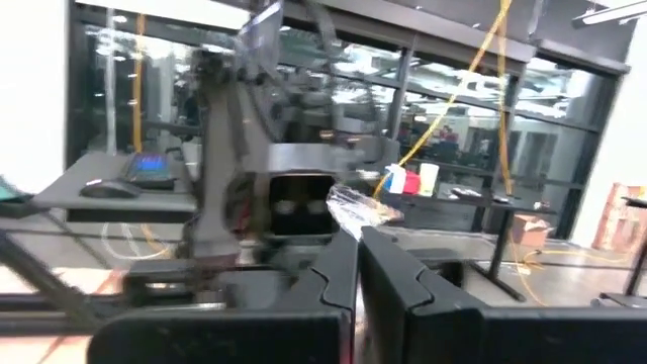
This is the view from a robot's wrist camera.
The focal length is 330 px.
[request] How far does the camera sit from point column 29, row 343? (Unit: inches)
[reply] 16.3in.
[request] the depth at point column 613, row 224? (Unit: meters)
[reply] 4.175m.
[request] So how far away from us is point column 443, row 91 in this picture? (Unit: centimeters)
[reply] 366.6cm.
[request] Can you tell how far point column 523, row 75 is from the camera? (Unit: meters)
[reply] 3.822m.
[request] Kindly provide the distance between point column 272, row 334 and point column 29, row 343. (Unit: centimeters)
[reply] 56.7cm.
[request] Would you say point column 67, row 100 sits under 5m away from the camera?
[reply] Yes.
